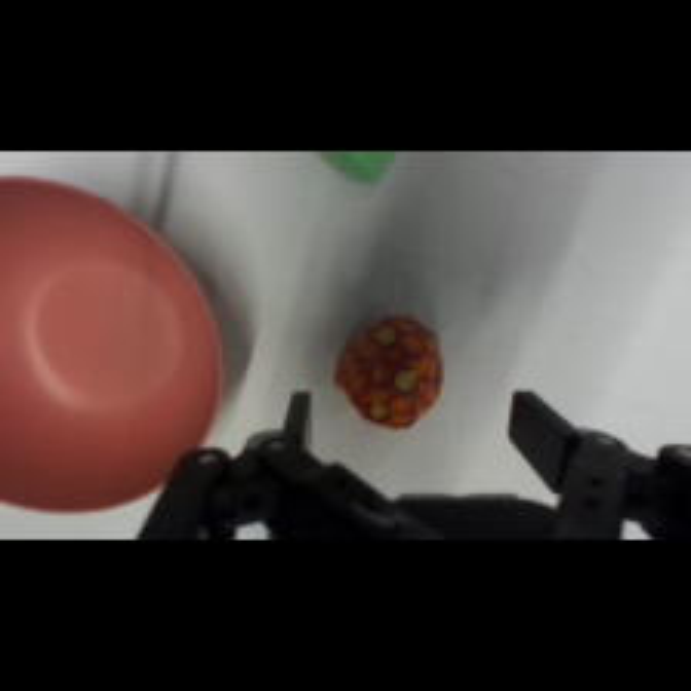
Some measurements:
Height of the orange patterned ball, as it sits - 5.6 cm.
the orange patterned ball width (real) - 5.8 cm.
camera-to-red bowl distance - 24.2 cm.
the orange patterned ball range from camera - 20.4 cm.
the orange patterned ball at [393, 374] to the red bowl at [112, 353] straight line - 18.2 cm.
